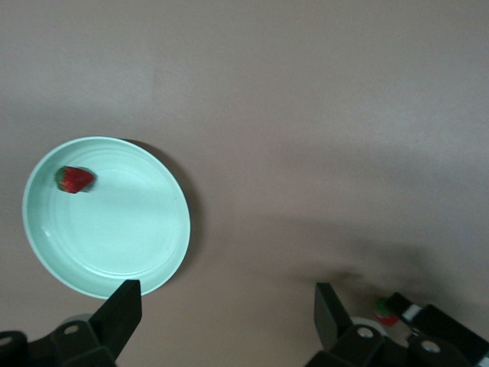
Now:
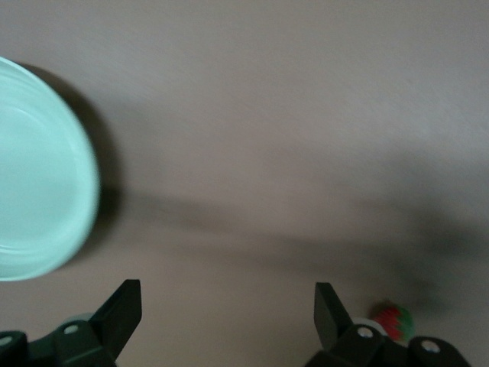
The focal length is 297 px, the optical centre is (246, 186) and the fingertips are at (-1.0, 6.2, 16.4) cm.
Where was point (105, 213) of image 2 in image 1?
[193, 238]
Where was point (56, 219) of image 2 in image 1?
[159, 245]
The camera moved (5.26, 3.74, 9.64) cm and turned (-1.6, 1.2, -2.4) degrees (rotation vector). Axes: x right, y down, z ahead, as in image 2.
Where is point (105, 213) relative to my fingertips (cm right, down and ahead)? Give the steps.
Match in image 1: (193, 238)
Lens distortion: small
Without the rotation = (193, 238) rotated by (1.6, -1.2, 2.4) degrees = (185, 227)
Disparity in x = 185 − 105 = 80 px
Pixels from centre = 185 − 246 = -61 px
Depth = (focal length × move right − pixels from centre × move ahead) / disparity = (297 × 5.26 − (-61) × 9.64) / 80 = (1562.22 − (-588.04)) / 80 = 2150.26 / 80 = 26.9 cm
Right of the camera = (x − centre x) × depth / focal length = (105 − 246) × 26.9 / 297 = -12.8 cm
Down from the camera = (y − centre y) × depth / focal length = (213 − 186) × 26.9 / 297 = 2.4 cm
Offset = (right, down, depth) − fingertips = (-12.8, 2.4, 26.9) − (-1.0, 6.2, 16.4) = (-11.8, -3.8, 10.5) cm
Between the fingers? no
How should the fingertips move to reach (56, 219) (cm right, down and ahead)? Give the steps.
Match in image 1: (159, 245)
Lens distortion: small
Without the rotation = (159, 245) rotated by (1.6, -1.2, 2.4) degrees = (150, 233)
Disparity in x = 150 − 56 = 94 px
Pixels from centre = 150 − 246 = -96 px
Depth = (focal length × move right − pixels from centre × move ahead) / disparity = (297 × 5.26 − (-96) × 9.64) / 94 = (1562.22 − (-925.44)) / 94 = 2487.66 / 94 = 26.5 cm
Right of the camera ≈ -17.2 cm
Down from the camera ≈ 2.9 cm
Offset = (right, down, depth) − fingertips = (-17.2, 2.9, 26.5) − (-1.0, 6.2, 16.4) = (-16.2, -3.3, 10.1) cm
Between the fingers? no
